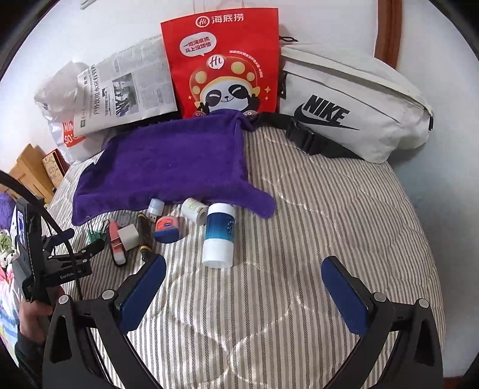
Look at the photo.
How far are the purple towel located at 175,161 and the striped bed cover located at 258,323 from each other (centimetres)? Reply in plain English. Answer: I get 30.3 cm.
Determine the physical width of the blue-and-white cylindrical plastic bottle. (in centimetres) Reply in plain English. Answer: Probably around 3.3 cm.
Longest visible extent of the blue-and-white cylindrical plastic bottle (centimetres)? Reply in plain English. Answer: 8.0 cm, roughly.
Which is closer to the camera if you compare the purple towel located at 175,161 and the striped bed cover? Reply in plain English. Answer: The striped bed cover is in front.
